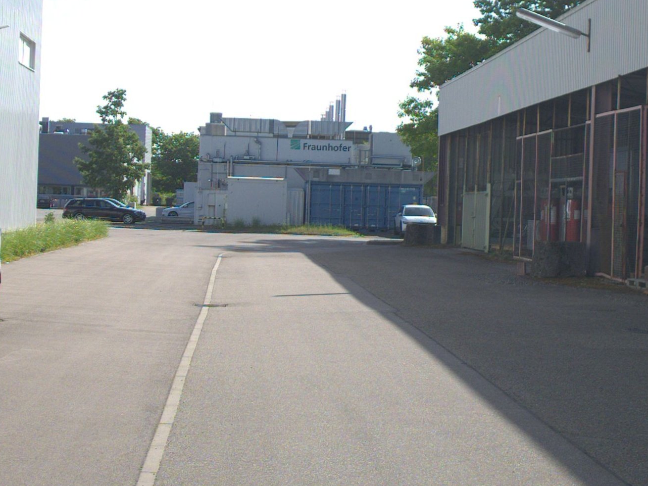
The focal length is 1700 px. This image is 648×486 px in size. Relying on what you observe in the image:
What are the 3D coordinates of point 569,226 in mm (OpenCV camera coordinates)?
(5955, -401, 41404)

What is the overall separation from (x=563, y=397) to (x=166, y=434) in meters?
3.62

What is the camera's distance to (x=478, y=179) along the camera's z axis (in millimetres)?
60800

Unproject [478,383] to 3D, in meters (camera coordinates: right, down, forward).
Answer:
(1.27, 1.15, 14.01)

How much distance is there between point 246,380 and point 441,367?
2.08 metres

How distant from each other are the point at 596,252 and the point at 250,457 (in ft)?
80.1

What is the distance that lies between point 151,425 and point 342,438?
1400 mm

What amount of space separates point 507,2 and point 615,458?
186 feet

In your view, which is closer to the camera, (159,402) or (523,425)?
(523,425)

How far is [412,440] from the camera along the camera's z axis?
10.8 m

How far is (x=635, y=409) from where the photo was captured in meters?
12.5

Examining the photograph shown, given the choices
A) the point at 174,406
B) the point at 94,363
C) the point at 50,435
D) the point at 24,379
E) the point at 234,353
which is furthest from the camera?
the point at 234,353

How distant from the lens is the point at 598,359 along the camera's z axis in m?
16.4

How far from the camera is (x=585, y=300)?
86.9ft

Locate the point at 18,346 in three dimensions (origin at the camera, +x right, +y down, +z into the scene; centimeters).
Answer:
(-297, 100, 1643)

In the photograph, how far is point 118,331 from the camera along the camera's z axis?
62.6 ft

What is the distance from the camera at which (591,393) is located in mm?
13460

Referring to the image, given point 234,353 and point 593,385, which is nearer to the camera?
point 593,385

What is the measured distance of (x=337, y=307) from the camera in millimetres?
24562

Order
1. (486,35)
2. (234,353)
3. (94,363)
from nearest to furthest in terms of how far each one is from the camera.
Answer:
(94,363), (234,353), (486,35)

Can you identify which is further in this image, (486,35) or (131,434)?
(486,35)

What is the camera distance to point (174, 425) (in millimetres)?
11545

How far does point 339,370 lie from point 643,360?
3.16m
